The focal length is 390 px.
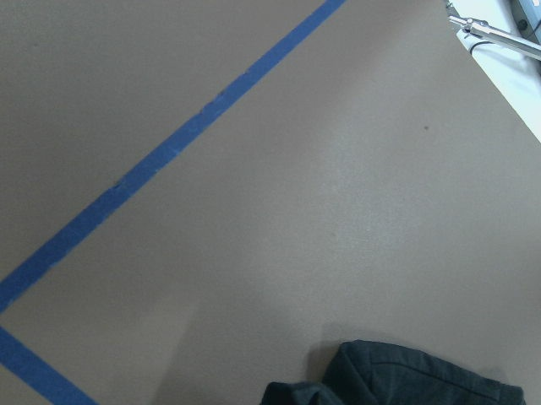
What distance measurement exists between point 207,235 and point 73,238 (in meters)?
0.064

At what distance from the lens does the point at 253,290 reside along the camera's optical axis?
8.48 inches

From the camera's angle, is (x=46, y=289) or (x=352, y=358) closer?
(x=46, y=289)

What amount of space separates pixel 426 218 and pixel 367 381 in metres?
0.125

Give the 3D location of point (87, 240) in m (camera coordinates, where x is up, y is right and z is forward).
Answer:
(-0.016, -0.086, 0.184)

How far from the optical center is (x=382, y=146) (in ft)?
0.940

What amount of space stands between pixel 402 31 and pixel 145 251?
0.276 metres

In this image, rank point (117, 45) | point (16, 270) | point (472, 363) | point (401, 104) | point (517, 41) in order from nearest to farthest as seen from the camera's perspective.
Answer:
point (16, 270)
point (117, 45)
point (472, 363)
point (401, 104)
point (517, 41)

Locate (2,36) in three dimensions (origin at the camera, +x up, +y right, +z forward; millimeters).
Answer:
(81, -129, 187)

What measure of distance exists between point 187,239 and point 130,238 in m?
0.028

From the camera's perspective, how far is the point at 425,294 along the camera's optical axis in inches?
10.61

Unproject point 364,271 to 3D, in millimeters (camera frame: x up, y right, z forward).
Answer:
(-43, 60, 252)

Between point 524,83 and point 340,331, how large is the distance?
58.7 cm

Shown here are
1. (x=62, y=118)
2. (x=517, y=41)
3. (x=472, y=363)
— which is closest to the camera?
(x=62, y=118)

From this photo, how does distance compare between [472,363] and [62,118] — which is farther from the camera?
[472,363]

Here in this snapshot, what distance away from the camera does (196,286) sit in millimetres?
202

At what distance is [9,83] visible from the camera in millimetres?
184

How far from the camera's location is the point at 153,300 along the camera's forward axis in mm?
191

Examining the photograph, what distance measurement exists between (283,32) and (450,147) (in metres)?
0.164

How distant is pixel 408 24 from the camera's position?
0.334m

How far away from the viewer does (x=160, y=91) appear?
0.218 m

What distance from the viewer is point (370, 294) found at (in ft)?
0.820

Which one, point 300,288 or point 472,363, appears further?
point 472,363
